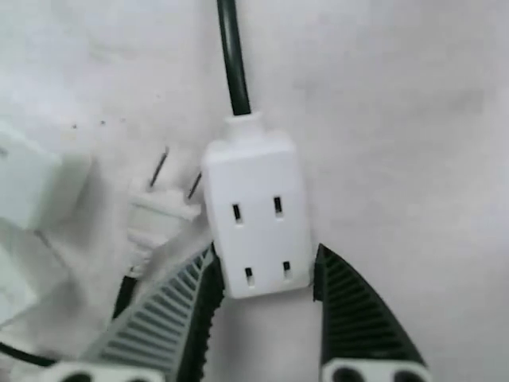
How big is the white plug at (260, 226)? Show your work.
True span: about 5.9 cm
Edge pixels: (242, 116), (271, 292)
Span in the image = sqrt((271 - 242)^2 + (292 - 116)^2) = 178 px
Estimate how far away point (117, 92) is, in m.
0.121
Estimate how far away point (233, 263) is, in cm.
11.6
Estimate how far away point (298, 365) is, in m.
0.145
